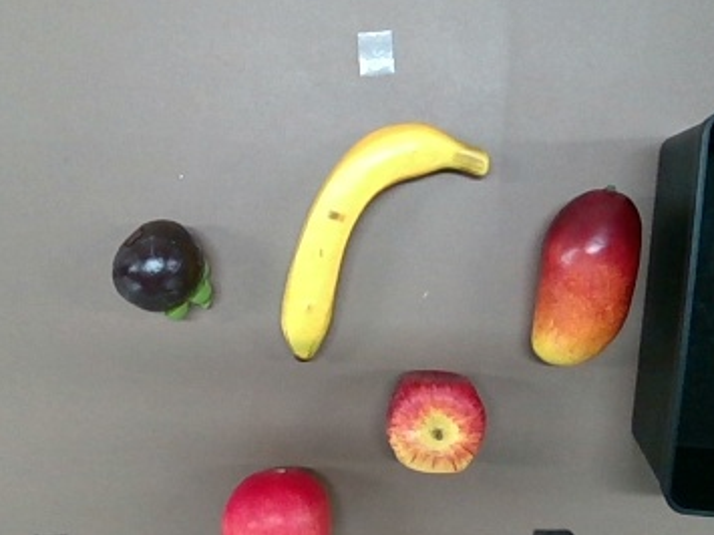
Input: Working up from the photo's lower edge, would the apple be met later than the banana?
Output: no
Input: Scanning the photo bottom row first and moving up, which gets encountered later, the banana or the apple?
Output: the banana
